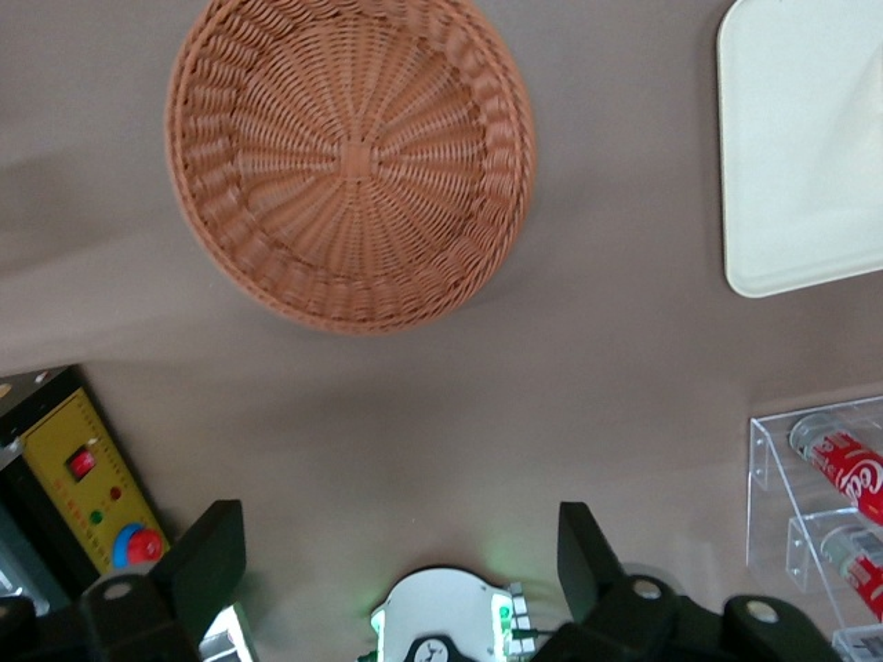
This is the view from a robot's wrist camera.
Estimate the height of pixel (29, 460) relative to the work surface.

~11 cm.

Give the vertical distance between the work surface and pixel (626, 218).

~0 cm.

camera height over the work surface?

~50 cm.

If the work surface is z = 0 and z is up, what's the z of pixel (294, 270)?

~2 cm.

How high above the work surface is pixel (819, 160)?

~0 cm.

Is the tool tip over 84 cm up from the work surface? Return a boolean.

False.

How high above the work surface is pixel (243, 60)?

~2 cm.

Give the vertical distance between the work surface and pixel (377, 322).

~5 cm.

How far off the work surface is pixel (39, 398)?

~6 cm.

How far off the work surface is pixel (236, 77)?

~2 cm.

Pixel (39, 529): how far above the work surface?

~13 cm.

